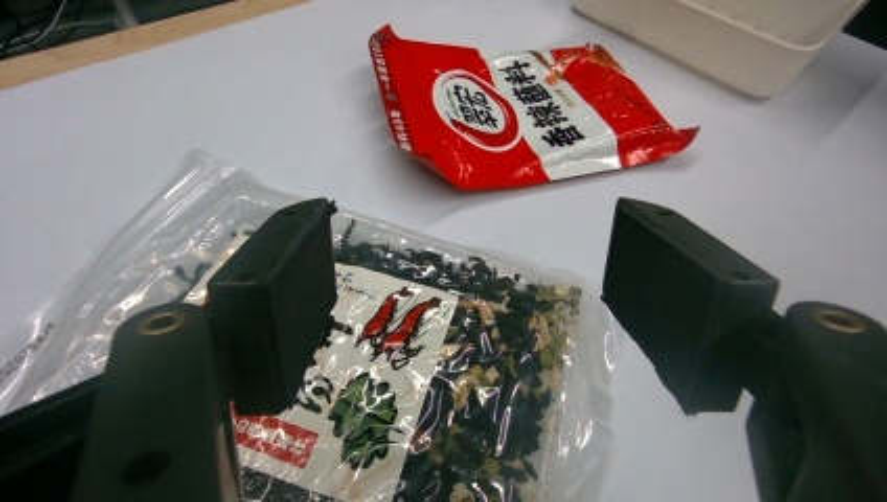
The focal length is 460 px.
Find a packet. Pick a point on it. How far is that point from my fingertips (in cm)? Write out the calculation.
Where the fingertips would meet: at (463, 231), depth ≈ 10.8 cm
Packet: at (515, 120), depth ≈ 33.8 cm
Forward = object depth - fingertip depth = 33.8 - 10.8 = 23.0 cm
Right of the fingertips ≈ 4.9 cm
Down from the fingertips ≈ -9.3 cm
Total distance = √(forward² + right² + down²) = √(23.0² + 4.9² + (-9.3)²) = 25.3 cm
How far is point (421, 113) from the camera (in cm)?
30.8
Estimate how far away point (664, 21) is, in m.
0.399
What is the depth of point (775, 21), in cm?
44.7
